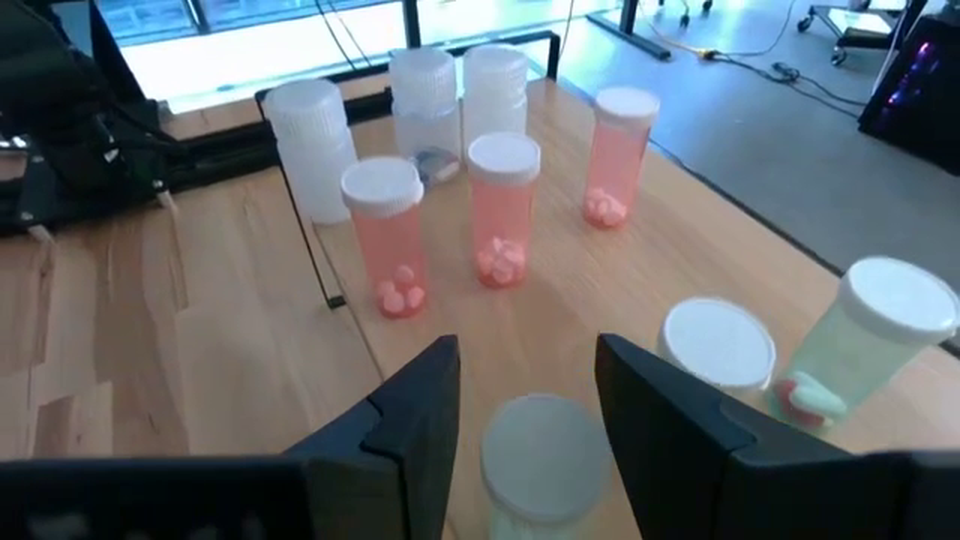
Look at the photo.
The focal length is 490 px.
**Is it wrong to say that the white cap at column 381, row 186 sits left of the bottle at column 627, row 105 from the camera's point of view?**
no

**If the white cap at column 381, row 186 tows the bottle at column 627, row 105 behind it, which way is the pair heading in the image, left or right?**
left

